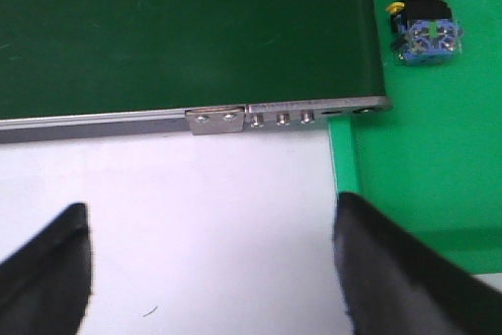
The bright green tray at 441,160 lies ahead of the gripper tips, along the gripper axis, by 8 in.
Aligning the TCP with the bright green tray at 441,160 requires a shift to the right.
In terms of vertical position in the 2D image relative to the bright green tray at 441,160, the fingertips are further down.
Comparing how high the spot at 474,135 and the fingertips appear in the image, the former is higher.
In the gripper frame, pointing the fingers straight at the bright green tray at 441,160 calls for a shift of 6 in to the right and 3 in down.
